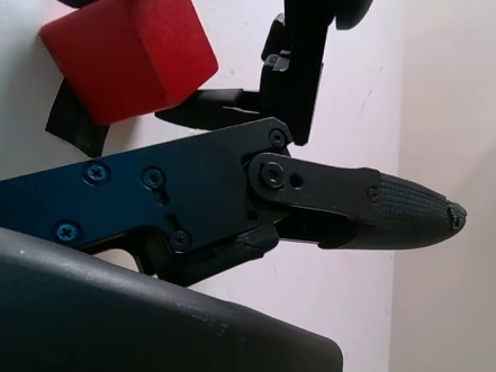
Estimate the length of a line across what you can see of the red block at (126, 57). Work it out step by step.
Physical span: about 6.6 cm
Edge pixels: (70, 83), (200, 24)
Apparent span = sqrt((200 - 70)^2 + (83 - 24)^2) = 143 px
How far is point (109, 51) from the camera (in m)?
0.185
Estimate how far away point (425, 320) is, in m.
0.712
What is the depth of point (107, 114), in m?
0.208
